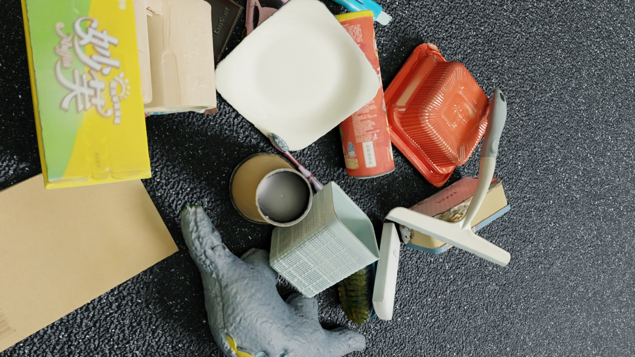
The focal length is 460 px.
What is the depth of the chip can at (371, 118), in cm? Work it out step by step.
Opposite edges: (347, 12), (371, 177)
True size parallel to the image plane ≈ 22.5 cm
Size in pixels = √((371 - 347)² + (177 - 12)²) = 167 px
Distance = focal length × true size / size in pixels = 460 × 22.5 / 167 = 62.0 cm
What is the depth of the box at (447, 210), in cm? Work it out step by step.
Opposite edges: (402, 242), (502, 186)
True size parallel to the image plane ≈ 18.2 cm
Size in pixels = √((502 - 402)² + (242 - 186)²) = 115 px
Distance = focal length × true size / size in pixels = 460 × 18.2 / 115 = 72.8 cm
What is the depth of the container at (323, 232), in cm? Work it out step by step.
Opposite edges: (283, 277), (362, 210)
True size parallel to the image plane ≈ 13.1 cm
Size in pixels = √((362 - 283)² + (277 - 210)²) = 104 px
Distance = focal length × true size / size in pixels = 460 × 13.1 / 104 = 57.9 cm
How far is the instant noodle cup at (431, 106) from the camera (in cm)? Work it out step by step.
Opposite edges: (395, 75), (473, 152)
True size parallel to the image plane ≈ 16.6 cm
Size in pixels = √((473 - 395)² + (152 - 75)²) = 110 px
Distance = focal length × true size / size in pixels = 460 × 16.6 / 110 = 69.4 cm
